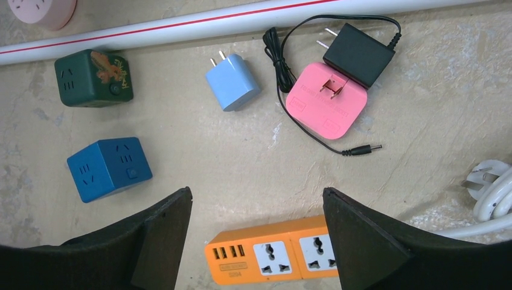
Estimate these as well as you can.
Which side of the gripper, from the camera's view, would a correct description put the blue cube plug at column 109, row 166 on, left or right?
Options: right | left
left
From the camera's view, which way should the blue cube plug not be slid if it is meant to get closer to the orange power strip sideways: left or right?
Options: left | right
left
